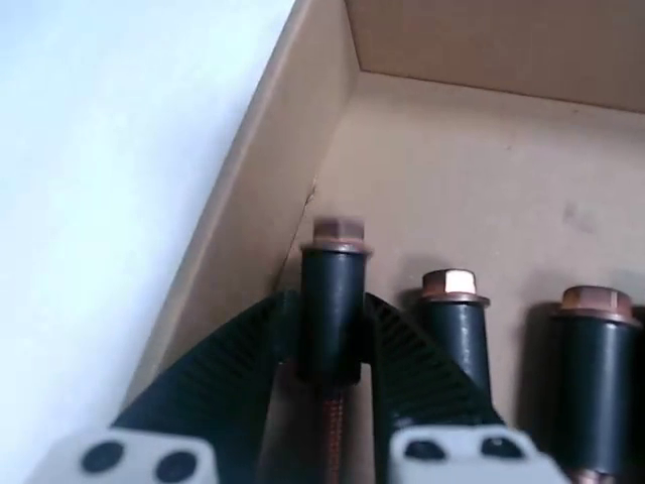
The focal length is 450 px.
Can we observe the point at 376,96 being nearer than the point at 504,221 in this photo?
No

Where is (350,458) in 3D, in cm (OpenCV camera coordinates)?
(0.5, 5.9, 12.4)

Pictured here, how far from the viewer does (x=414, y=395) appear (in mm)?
89

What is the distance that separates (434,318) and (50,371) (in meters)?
0.122

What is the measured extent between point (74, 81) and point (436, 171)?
0.508ft

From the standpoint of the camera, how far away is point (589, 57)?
137 mm

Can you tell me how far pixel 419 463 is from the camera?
0.237 feet

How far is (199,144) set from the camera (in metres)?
0.169

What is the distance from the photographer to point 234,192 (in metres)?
0.116

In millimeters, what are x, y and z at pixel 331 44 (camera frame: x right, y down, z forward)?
(0, -64, 147)

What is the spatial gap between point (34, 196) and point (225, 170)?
10.2 centimetres

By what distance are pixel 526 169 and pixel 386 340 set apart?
0.076 m

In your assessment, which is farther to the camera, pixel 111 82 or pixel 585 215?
pixel 111 82

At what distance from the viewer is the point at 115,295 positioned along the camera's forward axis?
15.2 cm

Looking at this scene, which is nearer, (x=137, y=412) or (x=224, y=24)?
(x=137, y=412)

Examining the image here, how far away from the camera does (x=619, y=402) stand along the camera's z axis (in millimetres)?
104

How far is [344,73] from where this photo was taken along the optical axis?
6.29 inches
